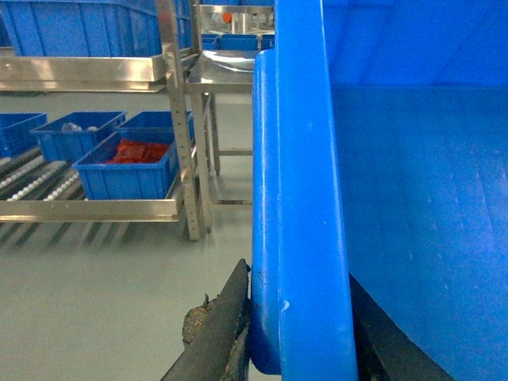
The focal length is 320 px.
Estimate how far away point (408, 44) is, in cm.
23.7
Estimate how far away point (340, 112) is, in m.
0.276
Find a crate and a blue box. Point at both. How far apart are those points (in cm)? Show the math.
Crate: pixel (59, 144), depth ≈ 168.9 cm
Blue box: pixel (106, 182), depth ≈ 127.4 cm
Difference across the image ≈ 50.4 cm
Depth difference = 168.9 − 127.4 = 41.5 cm
Distance = √(difference across the image² + depth difference²) = √(50.4² + 41.5²) = 65.3 cm
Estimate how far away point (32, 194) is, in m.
1.461
